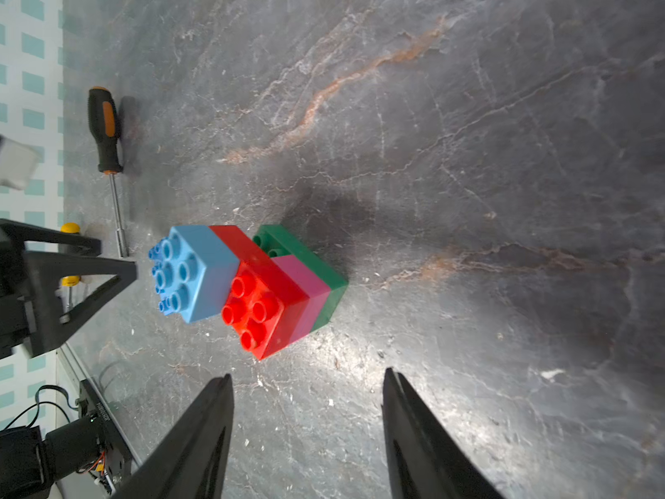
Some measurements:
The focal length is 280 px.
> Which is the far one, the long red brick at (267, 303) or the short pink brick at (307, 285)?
The short pink brick lies farther out.
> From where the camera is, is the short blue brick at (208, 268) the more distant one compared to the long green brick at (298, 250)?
No.
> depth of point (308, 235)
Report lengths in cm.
About 18.0 centimeters from the camera.
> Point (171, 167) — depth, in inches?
Maybe 10.4 inches.
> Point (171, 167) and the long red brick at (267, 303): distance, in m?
approx 0.220 meters
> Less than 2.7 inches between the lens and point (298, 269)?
No.
